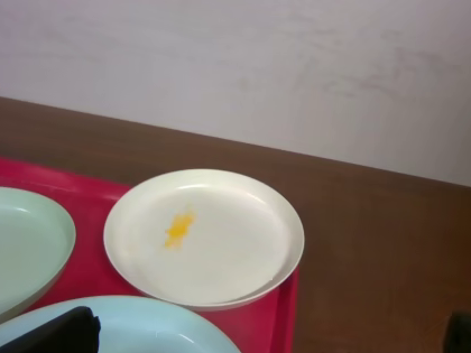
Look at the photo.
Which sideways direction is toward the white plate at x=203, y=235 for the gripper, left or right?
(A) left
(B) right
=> A
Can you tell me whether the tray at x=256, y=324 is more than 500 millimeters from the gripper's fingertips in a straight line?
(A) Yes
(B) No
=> B
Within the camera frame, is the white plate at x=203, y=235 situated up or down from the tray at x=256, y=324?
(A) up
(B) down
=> A
